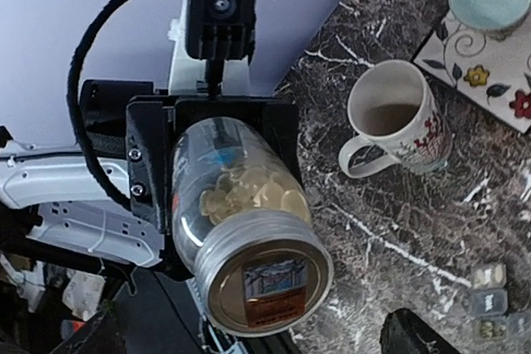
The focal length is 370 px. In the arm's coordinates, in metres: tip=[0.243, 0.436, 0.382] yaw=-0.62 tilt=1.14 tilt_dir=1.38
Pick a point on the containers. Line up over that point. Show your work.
Containers: pixel (491, 299)
Going straight down, the gripper lands at: (277, 332)
Error right in the picture ≈ 0.018 m
Error up in the picture ≈ 0.013 m
Picture right, in the arm's axes = (cos(yaw), sin(yaw)) = (cos(-0.62), sin(-0.62)) = (0.814, -0.581)
Picture up, in the arm's axes = (-sin(yaw), cos(yaw)) = (0.581, 0.814)
Move = error right × picture right + error up × picture up = 0.018 × (0.814, -0.581) + 0.013 × (0.581, 0.814) = (0.022, 0.000) m
New position = tip + move = (0.243, 0.436) + (0.022, 0.000) = (0.265, 0.436) m
Distance to move = √(0.022² + 0.000²) = 0.022 m
Already lined up (within 0.02 m)? 0.022 ≥ 0.02, so no
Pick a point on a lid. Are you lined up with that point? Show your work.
Lid: pixel (268, 279)
Going straight down, the gripper lands at: (277, 332)
Error right in the picture ≈ 0.007 m, after correcting for the viewing angle (in raw pixels, the point is left of the landing spot)
Error up in the picture ≈ 0.015 m
Picture right, in the arm's axes = (cos(yaw), sin(yaw)) = (cos(-0.62), sin(-0.62)) = (0.814, -0.581)
Picture up, in the arm's axes = (-sin(yaw), cos(yaw)) = (0.581, 0.814)
Move = error right × picture right + error up × picture up = 0.007 × (0.814, -0.581) + 0.015 × (0.581, 0.814) = (0.014, 0.008) m
New position = tip + move = (0.243, 0.436) + (0.014, 0.008) = (0.257, 0.444) m
Distance to move = √(0.014² + 0.008²) = 0.016 m
Lined up (within 0.02 m)? 0.016 < 0.02, so yes
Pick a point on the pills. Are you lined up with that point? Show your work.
Pills: pixel (246, 191)
Going straight down, the gripper lands at: (277, 332)
Error right in the picture ≈ -0.005 m
Error up in the picture ≈ 0.045 m
Picture right, in the arm's axes = (cos(yaw), sin(yaw)) = (cos(-0.62), sin(-0.62)) = (0.814, -0.581)
Picture up, in the arm's axes = (-sin(yaw), cos(yaw)) = (0.581, 0.814)
Move = error right × picture right + error up × picture up = -0.005 × (0.814, -0.581) + 0.045 × (0.581, 0.814) = (0.022, 0.040) m
New position = tip + move = (0.243, 0.436) + (0.022, 0.040) = (0.265, 0.476) m
Distance to move = √(0.022² + 0.040²) = 0.046 m
Lined up (within 0.02 m)? 0.046 ≥ 0.02, so no
